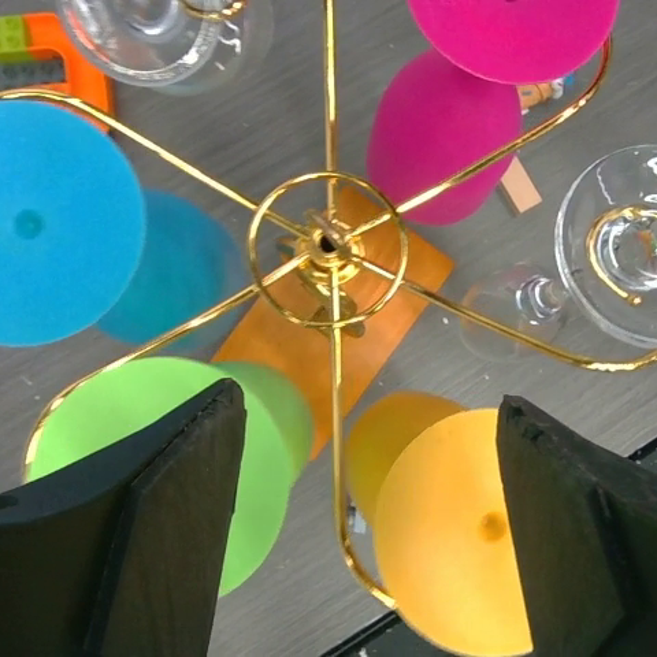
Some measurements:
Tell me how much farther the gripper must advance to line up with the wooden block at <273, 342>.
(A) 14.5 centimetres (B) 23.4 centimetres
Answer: B
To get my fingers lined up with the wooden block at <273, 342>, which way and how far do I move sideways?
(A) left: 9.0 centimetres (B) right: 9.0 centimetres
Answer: A
